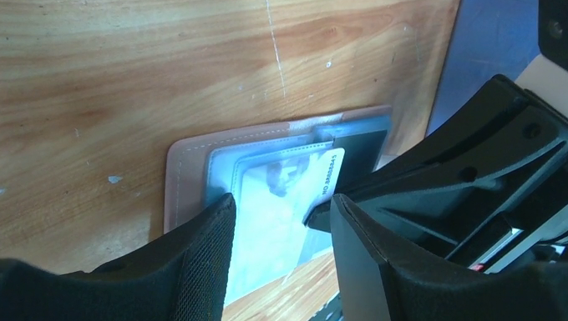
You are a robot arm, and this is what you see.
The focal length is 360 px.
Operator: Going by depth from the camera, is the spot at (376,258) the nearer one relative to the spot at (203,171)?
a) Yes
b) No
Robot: a) Yes
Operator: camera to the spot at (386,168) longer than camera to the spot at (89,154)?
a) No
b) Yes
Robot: b) Yes
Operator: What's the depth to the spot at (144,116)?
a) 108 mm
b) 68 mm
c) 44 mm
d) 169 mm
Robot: a) 108 mm
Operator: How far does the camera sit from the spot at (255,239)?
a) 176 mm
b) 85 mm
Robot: a) 176 mm
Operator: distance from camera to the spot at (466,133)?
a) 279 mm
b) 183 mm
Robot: b) 183 mm
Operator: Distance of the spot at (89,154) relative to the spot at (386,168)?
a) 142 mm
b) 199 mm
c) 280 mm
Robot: a) 142 mm
